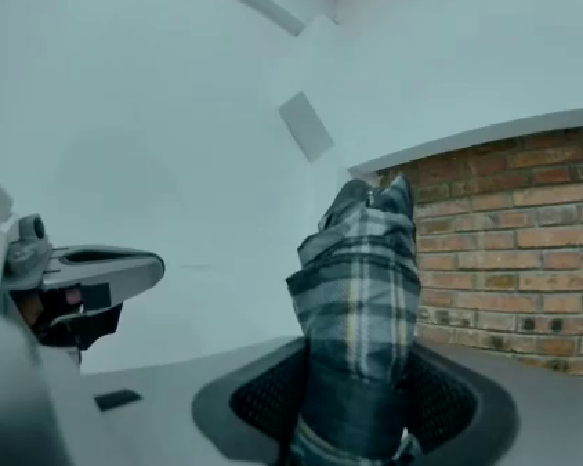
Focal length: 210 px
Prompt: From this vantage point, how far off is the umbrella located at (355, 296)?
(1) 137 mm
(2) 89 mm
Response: 2

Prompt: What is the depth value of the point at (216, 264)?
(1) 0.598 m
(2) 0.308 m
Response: 1

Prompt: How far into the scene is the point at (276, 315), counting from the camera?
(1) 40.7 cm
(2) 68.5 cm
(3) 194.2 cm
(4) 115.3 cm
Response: 2

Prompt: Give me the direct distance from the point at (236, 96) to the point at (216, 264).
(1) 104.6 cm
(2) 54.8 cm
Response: 2

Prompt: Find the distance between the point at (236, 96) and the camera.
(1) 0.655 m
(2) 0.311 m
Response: 1

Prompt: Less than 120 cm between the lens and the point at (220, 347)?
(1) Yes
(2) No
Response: 1

